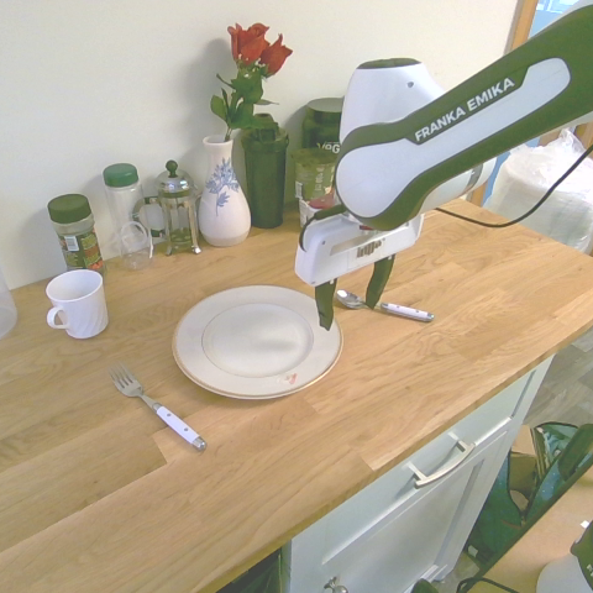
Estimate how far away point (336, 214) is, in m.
0.586
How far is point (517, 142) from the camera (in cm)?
35.0
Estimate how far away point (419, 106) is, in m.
0.492
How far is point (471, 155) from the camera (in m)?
0.370
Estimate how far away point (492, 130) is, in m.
0.355
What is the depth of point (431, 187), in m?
0.405
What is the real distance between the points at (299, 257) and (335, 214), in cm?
6.8
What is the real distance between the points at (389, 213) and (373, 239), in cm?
20.0
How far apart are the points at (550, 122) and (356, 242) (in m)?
0.303
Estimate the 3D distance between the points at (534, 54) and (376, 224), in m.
0.179
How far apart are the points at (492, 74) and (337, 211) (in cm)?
26.0
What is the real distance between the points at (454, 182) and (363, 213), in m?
0.089
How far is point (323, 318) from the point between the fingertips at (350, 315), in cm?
5.3
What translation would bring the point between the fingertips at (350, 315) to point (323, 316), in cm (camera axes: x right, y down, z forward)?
-4.4, 0.1, -3.1
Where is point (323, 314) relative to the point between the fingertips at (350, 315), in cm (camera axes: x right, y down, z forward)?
-4.4, -0.3, -3.5
